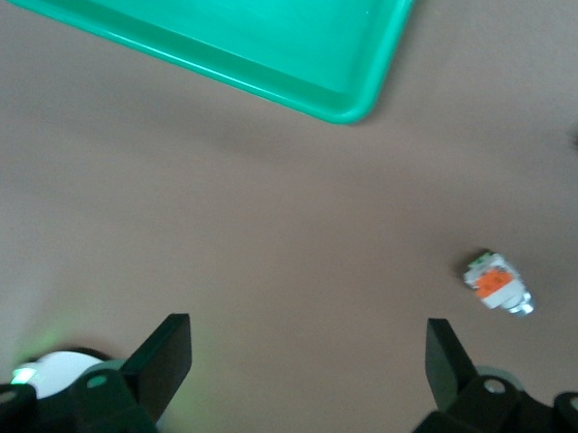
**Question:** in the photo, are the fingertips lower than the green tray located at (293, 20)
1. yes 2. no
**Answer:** 1

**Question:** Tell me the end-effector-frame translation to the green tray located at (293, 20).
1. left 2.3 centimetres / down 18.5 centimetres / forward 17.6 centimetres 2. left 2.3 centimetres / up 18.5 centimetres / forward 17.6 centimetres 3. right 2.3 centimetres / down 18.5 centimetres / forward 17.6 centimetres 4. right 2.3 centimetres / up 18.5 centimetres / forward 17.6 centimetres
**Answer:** 2

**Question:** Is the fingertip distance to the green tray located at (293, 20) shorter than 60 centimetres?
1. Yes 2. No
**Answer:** 1

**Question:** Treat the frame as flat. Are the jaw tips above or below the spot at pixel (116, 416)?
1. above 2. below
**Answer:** 1

